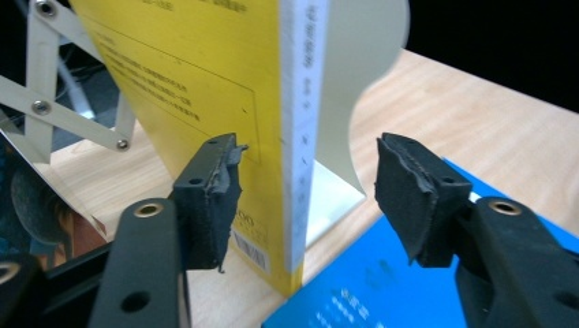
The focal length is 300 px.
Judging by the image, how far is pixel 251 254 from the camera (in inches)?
7.63

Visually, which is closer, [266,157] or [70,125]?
[266,157]

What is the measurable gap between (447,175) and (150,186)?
252mm

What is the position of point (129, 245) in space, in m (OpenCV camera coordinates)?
(-0.033, 0.017, 0.060)

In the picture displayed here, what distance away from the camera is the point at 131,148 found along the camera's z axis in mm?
303

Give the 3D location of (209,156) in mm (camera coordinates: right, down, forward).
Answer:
(-24, -2, 90)

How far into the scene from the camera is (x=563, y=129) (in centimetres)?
30.6

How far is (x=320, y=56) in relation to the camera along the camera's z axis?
90 mm

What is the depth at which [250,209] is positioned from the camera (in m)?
0.155

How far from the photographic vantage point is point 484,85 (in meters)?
0.361

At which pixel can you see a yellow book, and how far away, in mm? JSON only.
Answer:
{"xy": [204, 89], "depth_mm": 114}

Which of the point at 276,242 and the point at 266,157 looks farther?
the point at 276,242

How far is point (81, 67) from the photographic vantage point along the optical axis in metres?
1.720

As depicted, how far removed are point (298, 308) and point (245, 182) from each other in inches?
2.94

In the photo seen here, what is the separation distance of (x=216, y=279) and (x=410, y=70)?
350 millimetres

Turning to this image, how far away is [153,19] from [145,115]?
9.6cm

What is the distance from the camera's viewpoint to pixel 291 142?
4.06 inches

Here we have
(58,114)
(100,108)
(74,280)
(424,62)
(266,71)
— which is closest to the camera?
(74,280)
